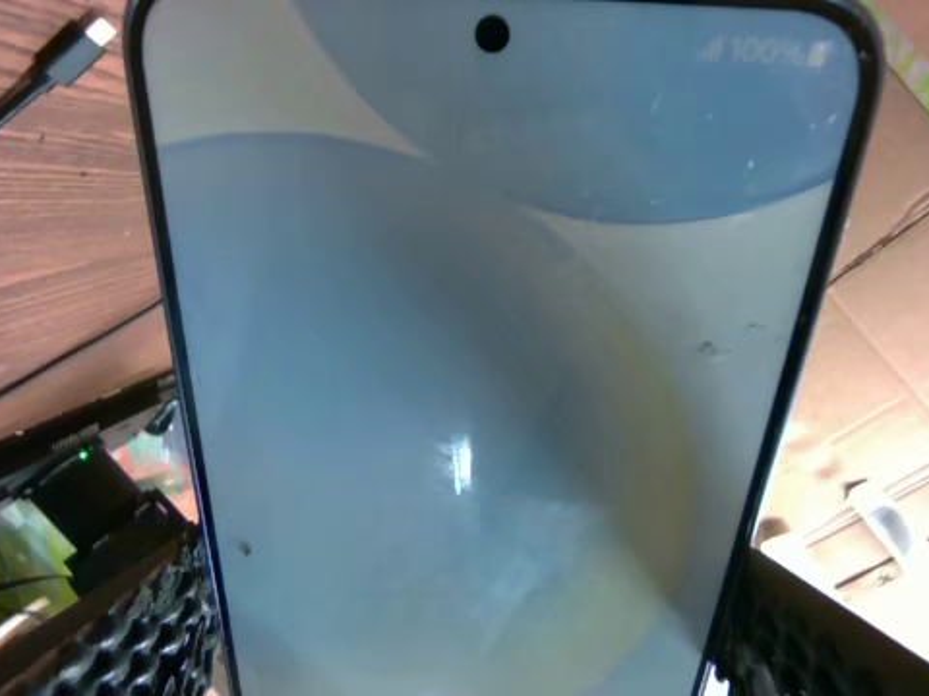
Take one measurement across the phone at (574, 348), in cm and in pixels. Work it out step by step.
Actual span ≈ 7.3 cm
Edges: (175, 348), (804, 348)
Span in pixels = 804 - 175 = 629 px
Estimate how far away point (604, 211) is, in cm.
6.6
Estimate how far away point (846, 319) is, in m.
0.845
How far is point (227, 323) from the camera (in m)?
0.074
